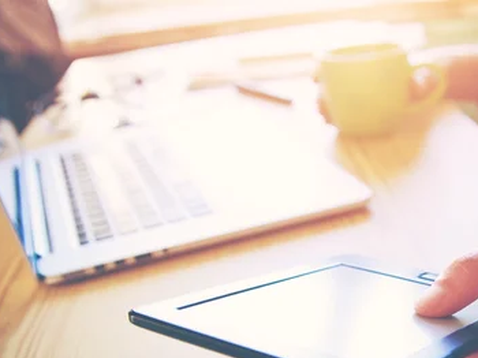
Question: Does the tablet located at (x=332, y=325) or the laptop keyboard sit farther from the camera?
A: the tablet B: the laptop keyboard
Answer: B

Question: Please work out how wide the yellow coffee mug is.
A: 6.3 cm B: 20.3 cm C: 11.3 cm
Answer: C

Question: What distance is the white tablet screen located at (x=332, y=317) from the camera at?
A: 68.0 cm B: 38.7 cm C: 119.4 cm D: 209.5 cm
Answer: B

